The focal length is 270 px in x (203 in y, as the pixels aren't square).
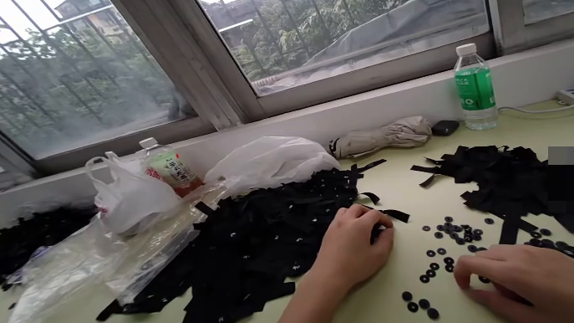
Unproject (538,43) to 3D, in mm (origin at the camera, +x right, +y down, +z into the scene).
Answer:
(575, -350, 484)

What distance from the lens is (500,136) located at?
0.455 meters

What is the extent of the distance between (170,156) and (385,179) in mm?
482

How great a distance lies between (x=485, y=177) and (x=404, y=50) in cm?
55.0

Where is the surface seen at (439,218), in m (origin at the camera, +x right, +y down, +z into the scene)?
(0.206, 0.102, 0.359)

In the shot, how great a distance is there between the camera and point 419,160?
0.497 m

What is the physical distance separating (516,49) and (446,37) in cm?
20.0

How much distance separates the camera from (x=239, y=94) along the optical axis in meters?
0.736

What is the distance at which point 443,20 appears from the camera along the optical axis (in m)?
0.687

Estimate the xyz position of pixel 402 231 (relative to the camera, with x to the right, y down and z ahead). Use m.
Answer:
(0.157, 0.124, 0.370)

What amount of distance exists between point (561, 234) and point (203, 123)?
820mm

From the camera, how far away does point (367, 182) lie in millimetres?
502

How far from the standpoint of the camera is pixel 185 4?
589mm

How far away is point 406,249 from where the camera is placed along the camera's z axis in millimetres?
346

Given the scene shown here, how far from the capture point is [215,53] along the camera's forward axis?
2.143ft

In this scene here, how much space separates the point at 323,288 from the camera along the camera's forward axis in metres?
0.294

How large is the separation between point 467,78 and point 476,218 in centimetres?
33.2
